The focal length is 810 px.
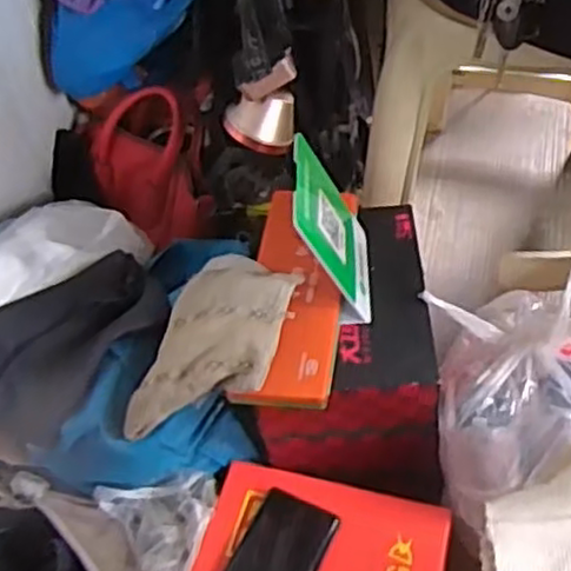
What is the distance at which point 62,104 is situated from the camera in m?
1.023

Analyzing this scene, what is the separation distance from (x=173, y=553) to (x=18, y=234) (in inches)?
14.37

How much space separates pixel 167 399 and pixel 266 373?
0.085 meters

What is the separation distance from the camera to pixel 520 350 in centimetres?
75.3

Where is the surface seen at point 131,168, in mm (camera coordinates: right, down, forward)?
(-186, -144, 1007)

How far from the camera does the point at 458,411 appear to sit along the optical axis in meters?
0.739

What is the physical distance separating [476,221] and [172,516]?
1.849ft

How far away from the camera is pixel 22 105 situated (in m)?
0.942

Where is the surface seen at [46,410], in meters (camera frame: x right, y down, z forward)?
(-0.215, 0.111, 0.774)

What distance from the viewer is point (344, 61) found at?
0.892m

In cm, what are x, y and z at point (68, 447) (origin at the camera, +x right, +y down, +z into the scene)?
(-18.4, 13.8, 73.4)

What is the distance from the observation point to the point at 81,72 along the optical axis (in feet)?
3.104

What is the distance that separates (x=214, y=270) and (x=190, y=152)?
29.3 centimetres

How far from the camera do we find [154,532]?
0.750 metres

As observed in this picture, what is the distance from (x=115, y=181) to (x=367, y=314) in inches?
16.73

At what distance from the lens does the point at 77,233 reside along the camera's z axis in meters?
0.850

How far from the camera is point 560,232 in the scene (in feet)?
3.507

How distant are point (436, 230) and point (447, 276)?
72 millimetres
